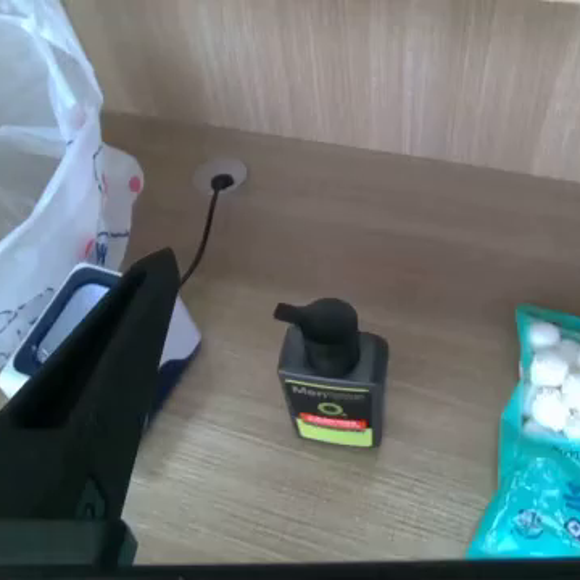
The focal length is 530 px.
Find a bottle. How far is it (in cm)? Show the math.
Location: (334, 356)
Edge pixels: (279, 372), (385, 372)
Apparent size = 385 − 279 = 106 px
True size ≈ 6.4 cm
Distance from the camera = focal length × true size ÷ apparent size = 530 × 6.4 ÷ 106 = 32.0 cm
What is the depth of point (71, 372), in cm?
8.7
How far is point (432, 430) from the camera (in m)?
0.398
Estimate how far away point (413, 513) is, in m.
0.362
